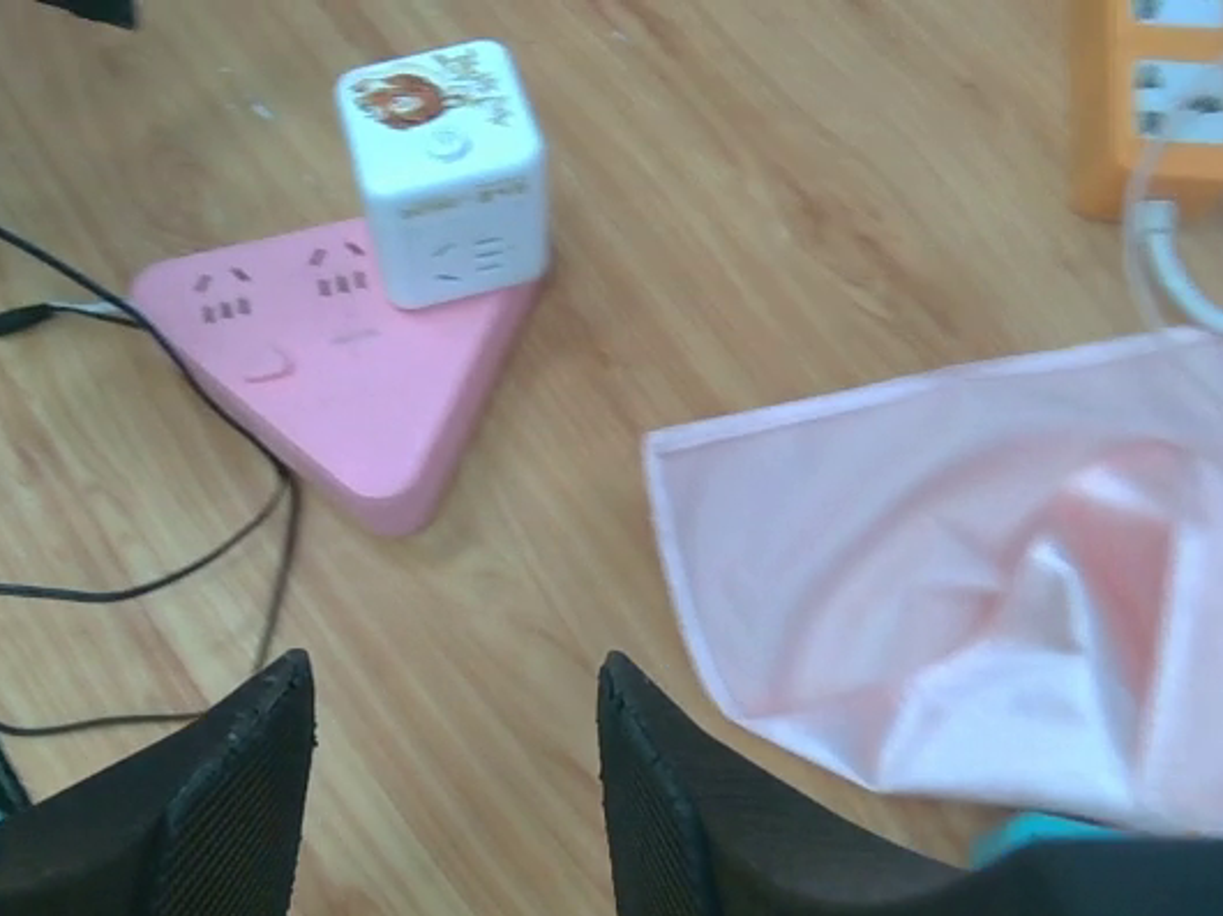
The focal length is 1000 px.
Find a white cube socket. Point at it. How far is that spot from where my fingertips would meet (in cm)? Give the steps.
Where the fingertips would meet: pixel (454, 679), depth ≈ 14.9 cm
White cube socket: pixel (439, 121), depth ≈ 29.8 cm
Ahead = object depth − fingertip depth = 29.8 − 14.9 = 14.9 cm
Right of the fingertips ≈ -1.0 cm
Down from the fingertips ≈ -14.8 cm
Straight-line distance = √(ahead² + right² + down²) = √(14.9² + (-1.0)² + (-14.8)²) = 21.0 cm
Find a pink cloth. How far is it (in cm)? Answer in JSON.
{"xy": [1023, 610], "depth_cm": 32.6}
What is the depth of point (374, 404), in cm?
32.8
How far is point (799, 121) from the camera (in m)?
0.397
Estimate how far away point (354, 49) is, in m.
0.411
